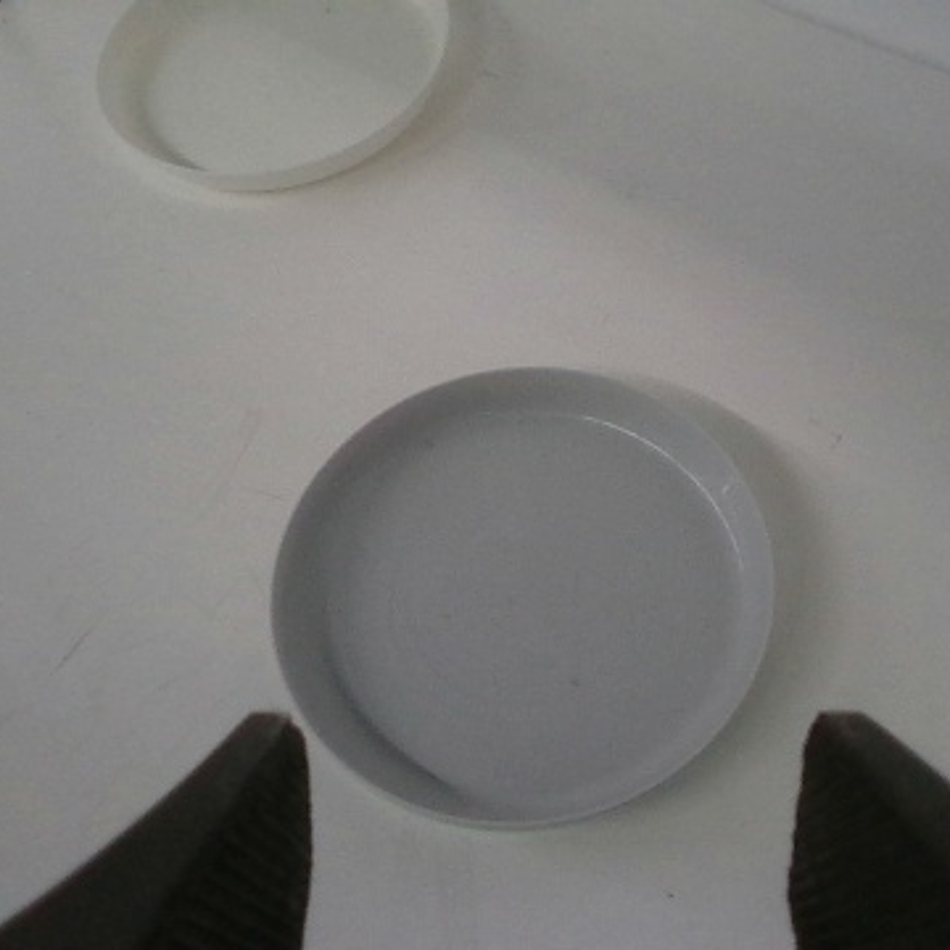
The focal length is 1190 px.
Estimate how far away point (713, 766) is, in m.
0.41
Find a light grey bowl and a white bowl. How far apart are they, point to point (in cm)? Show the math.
Light grey bowl: pixel (523, 595), depth ≈ 44.4 cm
White bowl: pixel (275, 85), depth ≈ 62.0 cm
Gap across the image ≈ 27.6 cm
Depth gap = 62.0 − 44.4 = 17.6 cm
Distance = √(gap across the image² + depth gap²) = √(27.6² + 17.6²) = 32.7 cm
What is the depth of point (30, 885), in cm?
41.5
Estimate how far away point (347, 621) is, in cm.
44.5
